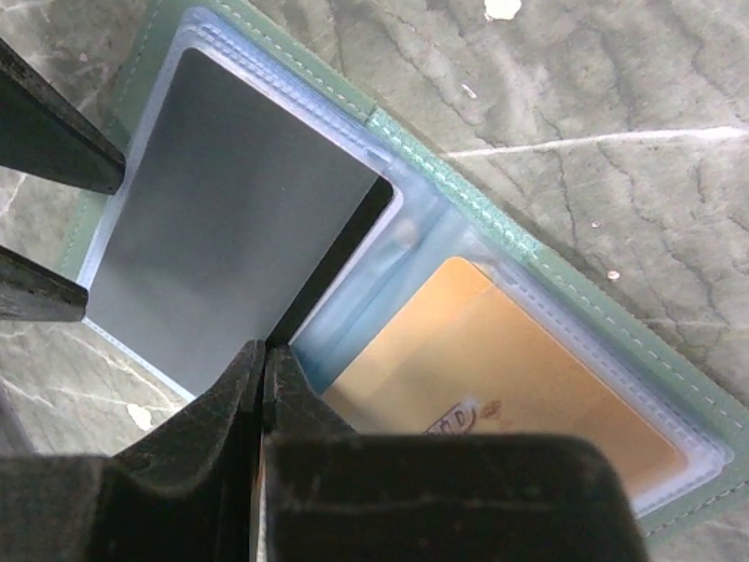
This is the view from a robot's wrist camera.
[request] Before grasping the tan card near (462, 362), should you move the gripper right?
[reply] yes
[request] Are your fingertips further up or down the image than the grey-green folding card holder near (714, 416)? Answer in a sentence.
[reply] The fingertips are further up in the image.
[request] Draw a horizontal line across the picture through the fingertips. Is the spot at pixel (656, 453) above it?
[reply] No.
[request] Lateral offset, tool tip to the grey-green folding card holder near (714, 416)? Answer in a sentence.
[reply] The arm's lateral step to align the jaws with the grey-green folding card holder near (714, 416) is 3.2 inches right.
